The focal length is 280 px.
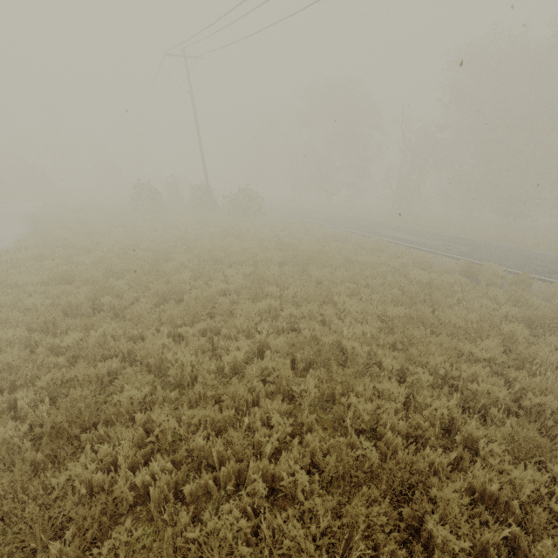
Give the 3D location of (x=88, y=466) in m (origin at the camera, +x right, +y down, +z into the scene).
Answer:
(-2.28, 2.24, 3.33)

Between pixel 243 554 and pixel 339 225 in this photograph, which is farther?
pixel 339 225

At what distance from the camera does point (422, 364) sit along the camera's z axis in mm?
5750

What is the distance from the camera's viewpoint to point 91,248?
12.8 metres

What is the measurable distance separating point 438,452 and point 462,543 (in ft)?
3.48

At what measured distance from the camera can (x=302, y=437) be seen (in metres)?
4.33

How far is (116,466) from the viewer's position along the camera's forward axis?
12.1ft

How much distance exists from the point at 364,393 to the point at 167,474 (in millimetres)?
3198

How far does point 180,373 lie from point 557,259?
64.7 feet

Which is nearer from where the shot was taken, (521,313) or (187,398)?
(187,398)

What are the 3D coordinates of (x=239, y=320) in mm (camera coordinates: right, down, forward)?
(-950, 992, 6684)

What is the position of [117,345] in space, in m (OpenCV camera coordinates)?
(-3.34, 1.38, 5.76)

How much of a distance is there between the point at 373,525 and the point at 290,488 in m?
0.98

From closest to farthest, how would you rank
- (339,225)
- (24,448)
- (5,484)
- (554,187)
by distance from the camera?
(5,484), (24,448), (339,225), (554,187)

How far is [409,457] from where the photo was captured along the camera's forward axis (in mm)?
3768

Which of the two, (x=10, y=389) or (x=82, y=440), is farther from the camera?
(x=10, y=389)

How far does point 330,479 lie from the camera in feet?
12.2

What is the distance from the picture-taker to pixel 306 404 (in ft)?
15.9

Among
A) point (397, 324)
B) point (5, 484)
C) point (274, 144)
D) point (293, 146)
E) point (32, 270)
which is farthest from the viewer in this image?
point (274, 144)

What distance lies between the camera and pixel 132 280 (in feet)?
29.5

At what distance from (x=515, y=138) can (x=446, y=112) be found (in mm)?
8550

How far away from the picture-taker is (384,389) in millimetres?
4953
